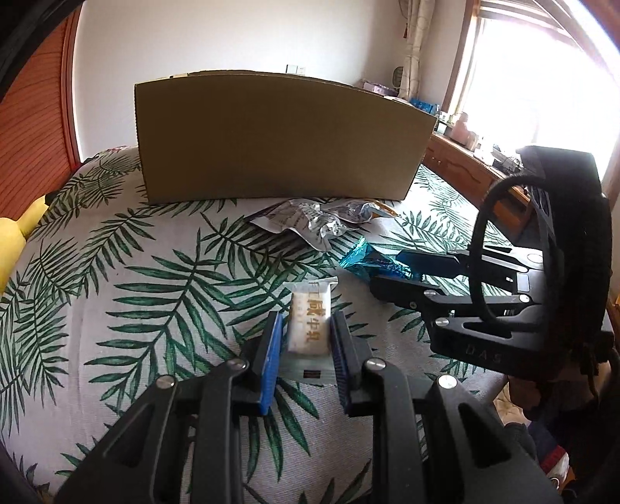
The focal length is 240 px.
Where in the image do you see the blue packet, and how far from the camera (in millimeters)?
(364, 262), 175 millimeters

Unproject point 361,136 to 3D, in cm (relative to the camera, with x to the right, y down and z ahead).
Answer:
(5.2, -11.9, 20.8)

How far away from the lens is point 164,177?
182 mm

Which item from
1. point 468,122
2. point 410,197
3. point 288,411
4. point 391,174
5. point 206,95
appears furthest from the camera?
point 468,122

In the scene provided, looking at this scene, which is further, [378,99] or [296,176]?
[296,176]

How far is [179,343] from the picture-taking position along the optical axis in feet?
0.379

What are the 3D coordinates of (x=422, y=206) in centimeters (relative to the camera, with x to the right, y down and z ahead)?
(15.8, -7.0, 29.9)

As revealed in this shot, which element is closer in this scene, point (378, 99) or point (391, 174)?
point (378, 99)

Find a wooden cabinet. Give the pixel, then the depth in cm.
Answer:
(465, 163), 106.5 cm

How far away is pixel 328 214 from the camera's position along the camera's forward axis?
0.201 meters

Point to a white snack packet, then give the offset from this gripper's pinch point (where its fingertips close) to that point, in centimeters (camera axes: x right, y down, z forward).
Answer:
(308, 326), offset (0.0, 0.0, -1.4)

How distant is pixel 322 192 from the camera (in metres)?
0.251

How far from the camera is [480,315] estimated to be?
0.295ft

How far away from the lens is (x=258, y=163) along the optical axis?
0.204 m

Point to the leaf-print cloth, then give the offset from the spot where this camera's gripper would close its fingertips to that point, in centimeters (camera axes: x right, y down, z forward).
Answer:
[155, 271], offset (-10.9, -2.4, 1.5)

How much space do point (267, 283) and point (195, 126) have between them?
0.141 metres

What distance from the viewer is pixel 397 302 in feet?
0.483

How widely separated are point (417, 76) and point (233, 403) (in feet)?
7.608

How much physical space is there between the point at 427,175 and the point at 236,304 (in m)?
0.433

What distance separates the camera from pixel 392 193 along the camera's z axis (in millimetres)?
278

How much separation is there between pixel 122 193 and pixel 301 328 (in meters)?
0.254
